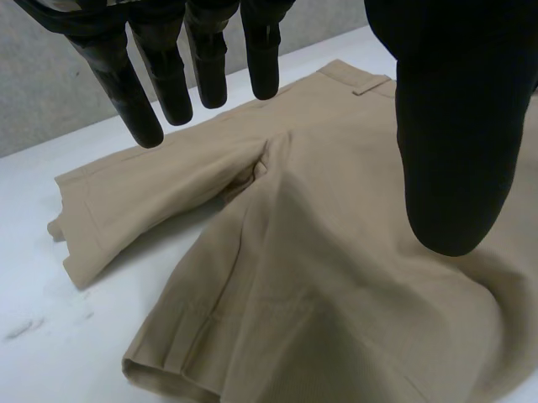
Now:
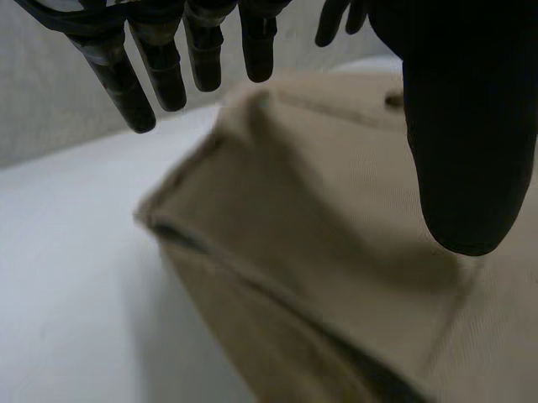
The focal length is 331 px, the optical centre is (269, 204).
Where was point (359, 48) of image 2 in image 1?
[362, 18]
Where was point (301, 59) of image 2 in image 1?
[307, 18]
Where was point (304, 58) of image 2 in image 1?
[310, 18]
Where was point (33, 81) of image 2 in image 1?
out of view
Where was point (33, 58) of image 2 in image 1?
out of view
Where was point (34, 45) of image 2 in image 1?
out of view
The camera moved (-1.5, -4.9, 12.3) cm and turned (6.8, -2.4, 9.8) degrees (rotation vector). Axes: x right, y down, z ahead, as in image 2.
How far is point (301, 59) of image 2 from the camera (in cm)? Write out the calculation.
In image 1: (307, 18)
Lens distortion: small
Corrected for the turn = (307, 18) rotated by (-6.8, 2.4, -9.8) degrees = (291, 61)
Disparity in x = 291 - 301 = -10 px
Pixels from centre = 291 - 269 = 22 px
Depth = (focal length · move right - pixels from centre · move ahead) / disparity = (331 · (-1.5) - 22 · 12.3) / (-10) = (-496.5 - 270.6) / (-10) = -767.1 / (-10) = 76.7 cm
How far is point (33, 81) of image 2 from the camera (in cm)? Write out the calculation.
In image 1: out of view, so can't triangulate
Estimated depth ≈ 53.1 cm
